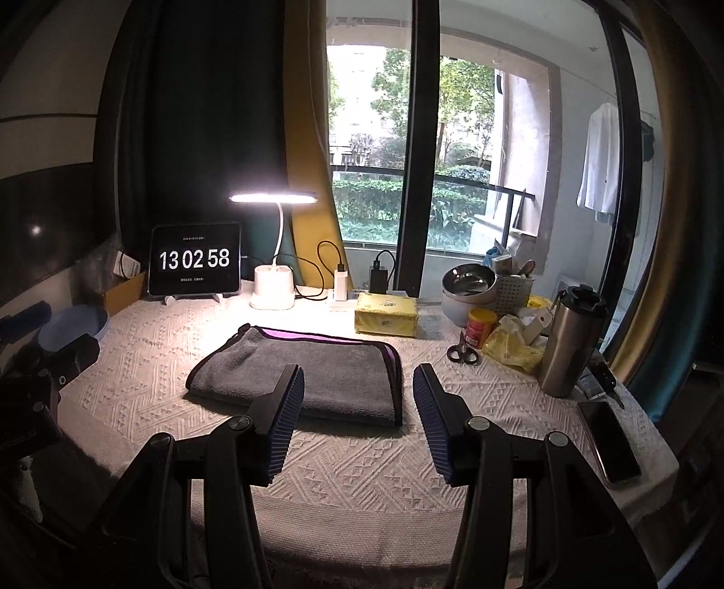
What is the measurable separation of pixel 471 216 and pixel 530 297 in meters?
2.067

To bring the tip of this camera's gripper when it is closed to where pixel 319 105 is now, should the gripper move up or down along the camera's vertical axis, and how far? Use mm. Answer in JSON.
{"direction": "up", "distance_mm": 429}

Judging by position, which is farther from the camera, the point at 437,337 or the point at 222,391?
the point at 437,337

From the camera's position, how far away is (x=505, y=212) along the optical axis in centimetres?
213.8

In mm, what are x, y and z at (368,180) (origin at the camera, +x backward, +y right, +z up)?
(-2006, 79, 889)

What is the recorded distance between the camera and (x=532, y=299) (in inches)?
23.48

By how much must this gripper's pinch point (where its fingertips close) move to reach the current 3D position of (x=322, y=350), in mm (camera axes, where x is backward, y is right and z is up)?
(-328, -61, -53)

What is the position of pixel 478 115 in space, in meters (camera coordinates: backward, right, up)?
(-2.117, 1.168, 1.759)

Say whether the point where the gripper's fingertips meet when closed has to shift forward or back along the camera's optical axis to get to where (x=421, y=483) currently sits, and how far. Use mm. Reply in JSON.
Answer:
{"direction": "forward", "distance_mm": 114}

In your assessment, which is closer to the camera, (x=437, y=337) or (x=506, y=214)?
(x=437, y=337)

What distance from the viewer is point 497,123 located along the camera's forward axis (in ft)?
7.098

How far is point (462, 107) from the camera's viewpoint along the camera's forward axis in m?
2.090

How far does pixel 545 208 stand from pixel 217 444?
2541mm

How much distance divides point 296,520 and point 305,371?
233mm

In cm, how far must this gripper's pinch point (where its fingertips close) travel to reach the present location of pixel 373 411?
21.9

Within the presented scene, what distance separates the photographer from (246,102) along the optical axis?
19.09 inches

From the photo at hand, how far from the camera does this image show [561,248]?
1.956 m

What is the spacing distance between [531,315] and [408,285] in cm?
37.4

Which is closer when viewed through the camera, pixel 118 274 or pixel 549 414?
pixel 549 414

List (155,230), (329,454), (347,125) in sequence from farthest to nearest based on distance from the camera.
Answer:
1. (347,125)
2. (155,230)
3. (329,454)

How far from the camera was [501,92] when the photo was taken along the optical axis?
1.955 meters

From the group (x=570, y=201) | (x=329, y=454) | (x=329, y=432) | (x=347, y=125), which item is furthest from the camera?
(x=570, y=201)

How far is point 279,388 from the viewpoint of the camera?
9.6 cm

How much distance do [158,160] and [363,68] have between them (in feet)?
4.728

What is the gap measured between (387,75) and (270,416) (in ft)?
6.344

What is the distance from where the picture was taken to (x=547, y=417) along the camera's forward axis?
1.016 ft

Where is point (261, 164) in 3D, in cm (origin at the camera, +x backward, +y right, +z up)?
(-55.7, -21.9, 29.9)
